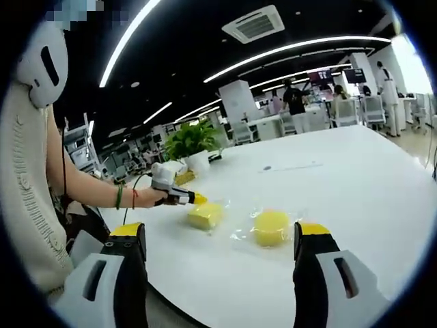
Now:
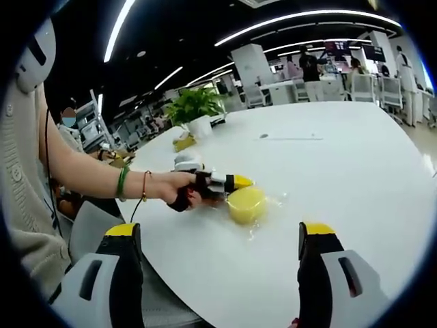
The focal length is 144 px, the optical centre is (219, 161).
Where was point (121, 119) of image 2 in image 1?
[109, 151]
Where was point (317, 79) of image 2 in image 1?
[303, 111]
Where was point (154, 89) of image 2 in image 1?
[143, 123]
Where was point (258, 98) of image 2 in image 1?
[246, 135]
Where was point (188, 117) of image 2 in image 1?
[187, 152]
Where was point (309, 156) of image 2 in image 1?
[315, 181]
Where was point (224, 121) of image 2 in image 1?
[220, 157]
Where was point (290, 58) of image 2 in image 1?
[275, 92]
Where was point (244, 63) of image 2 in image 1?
[231, 99]
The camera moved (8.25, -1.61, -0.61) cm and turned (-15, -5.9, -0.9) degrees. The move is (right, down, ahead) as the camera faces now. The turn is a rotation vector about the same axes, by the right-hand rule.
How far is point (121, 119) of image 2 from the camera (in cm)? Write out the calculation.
Match in image 1: (109, 151)
Lens distortion: too large to triangulate
Estimated depth ≈ 459.0 cm
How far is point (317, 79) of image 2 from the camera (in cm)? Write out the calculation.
Match in image 1: (303, 111)
Lens distortion: too large to triangulate
Estimated depth ≈ 188.8 cm
